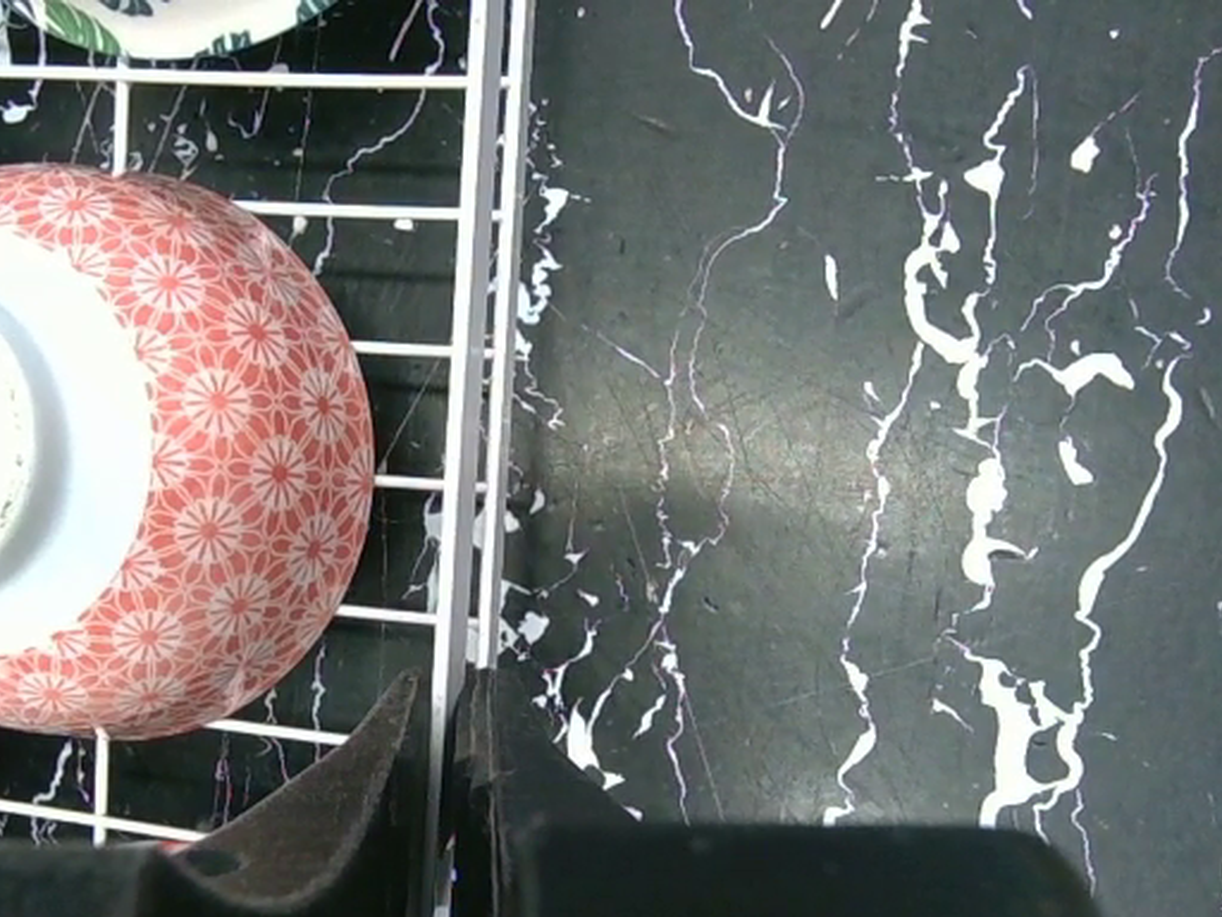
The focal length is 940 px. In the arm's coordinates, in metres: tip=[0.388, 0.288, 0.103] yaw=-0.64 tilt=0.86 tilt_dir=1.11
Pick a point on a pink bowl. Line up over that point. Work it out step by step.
Pink bowl: at (110, 550)
Spot straight below the gripper: (527, 637)
Offset right in the picture: about -0.053 m
Offset up in the picture: about 0.022 m
Picture right, in the arm's axes = (cos(yaw), sin(yaw)) = (cos(-0.64), sin(-0.64)) = (0.802, -0.597)
Picture up, in the arm's axes = (-sin(yaw), cos(yaw)) = (0.597, 0.802)
Move = offset right * picture right + offset up * picture up = -0.053 * (0.802, -0.597) + 0.022 * (0.597, 0.802) = (-0.029, 0.049) m
Goal = tip + move = (0.388, 0.288) + (-0.029, 0.049) = (0.359, 0.337) m
Length of the move = sqrt((-0.029)^2 + 0.049^2) = 0.057 m
Already lined up (within 0.02 m)? 0.057 >= 0.02, so no
